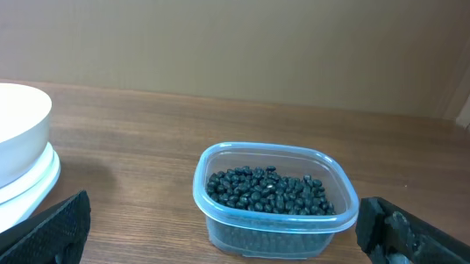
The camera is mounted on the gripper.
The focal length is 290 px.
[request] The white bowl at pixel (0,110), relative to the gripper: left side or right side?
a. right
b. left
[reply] b
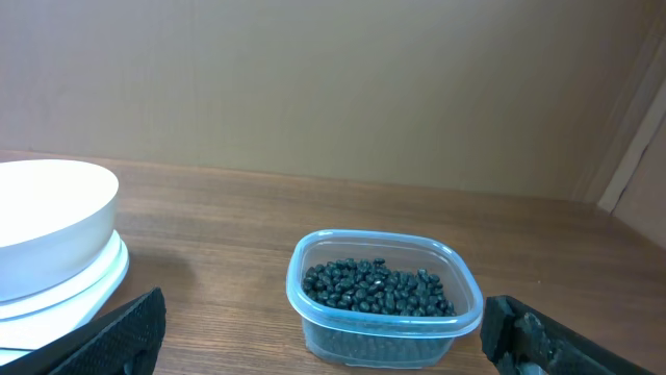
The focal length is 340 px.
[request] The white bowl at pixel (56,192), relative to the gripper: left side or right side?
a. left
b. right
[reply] a
